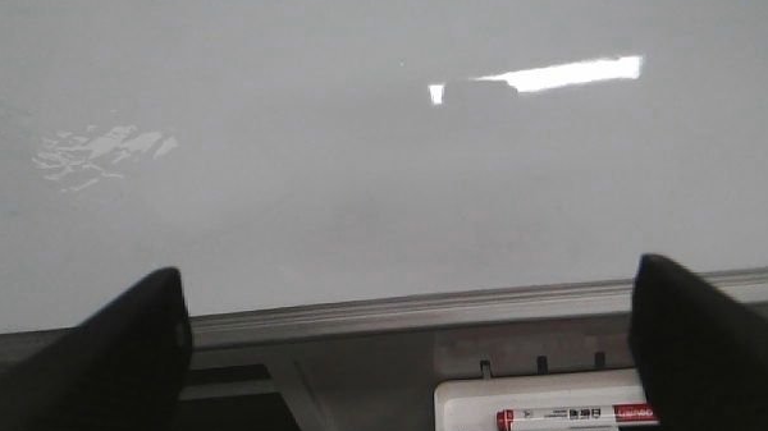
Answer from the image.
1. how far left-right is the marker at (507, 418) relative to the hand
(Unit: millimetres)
From here, 69mm right.
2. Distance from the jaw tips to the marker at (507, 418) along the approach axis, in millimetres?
242mm from the fingertips.
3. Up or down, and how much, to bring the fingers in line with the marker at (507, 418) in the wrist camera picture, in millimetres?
267mm down.
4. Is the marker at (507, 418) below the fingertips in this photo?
Yes.
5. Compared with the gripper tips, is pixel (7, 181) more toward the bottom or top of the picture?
Pixel (7, 181) is nearer the top of the picture than the gripper tips.
